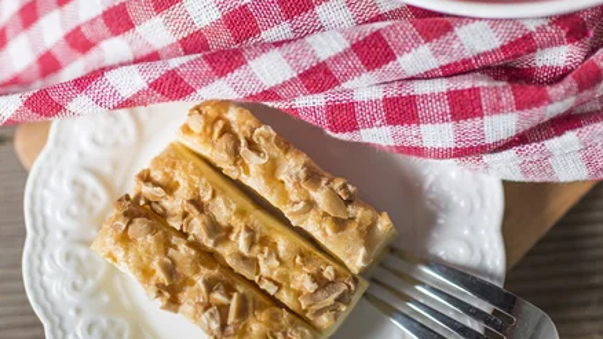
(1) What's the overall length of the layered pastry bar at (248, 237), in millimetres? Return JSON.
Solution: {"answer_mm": 74}
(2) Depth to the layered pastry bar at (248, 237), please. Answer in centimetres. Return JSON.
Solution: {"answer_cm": 34.2}
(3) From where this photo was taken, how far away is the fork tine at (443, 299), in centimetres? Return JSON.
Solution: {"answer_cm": 34.5}
